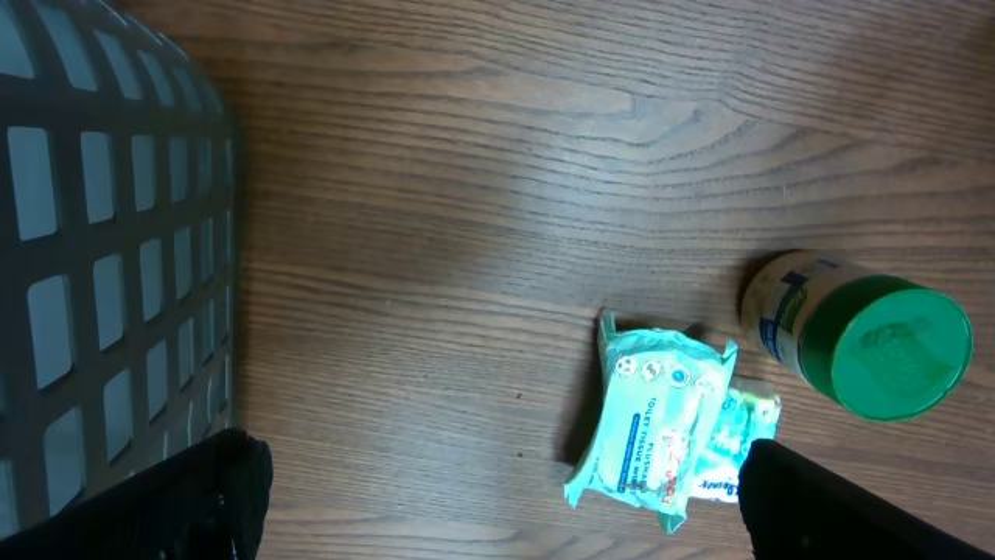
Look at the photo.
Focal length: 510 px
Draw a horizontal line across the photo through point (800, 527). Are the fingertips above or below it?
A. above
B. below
A
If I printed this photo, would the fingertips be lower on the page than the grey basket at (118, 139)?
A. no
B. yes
B
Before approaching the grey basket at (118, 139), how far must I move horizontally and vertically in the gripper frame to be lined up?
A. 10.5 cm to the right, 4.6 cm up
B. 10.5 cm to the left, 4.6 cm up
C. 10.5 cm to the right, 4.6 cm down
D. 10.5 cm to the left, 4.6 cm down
B
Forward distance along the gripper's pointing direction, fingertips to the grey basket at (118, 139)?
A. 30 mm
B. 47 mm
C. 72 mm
C
